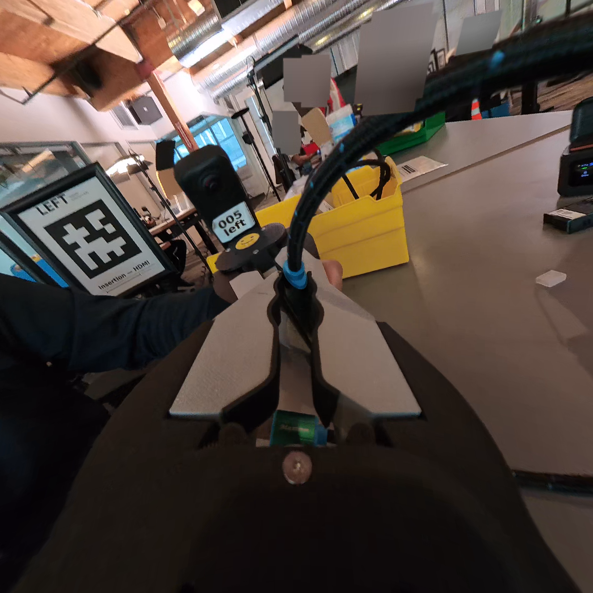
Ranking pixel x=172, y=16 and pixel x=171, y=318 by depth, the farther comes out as pixel x=172, y=16.
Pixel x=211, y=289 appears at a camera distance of 13.4 inches.
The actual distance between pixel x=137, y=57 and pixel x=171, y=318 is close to 221.3 inches.
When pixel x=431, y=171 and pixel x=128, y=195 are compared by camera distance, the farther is pixel x=128, y=195.
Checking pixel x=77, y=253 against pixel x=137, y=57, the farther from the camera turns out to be pixel x=137, y=57.
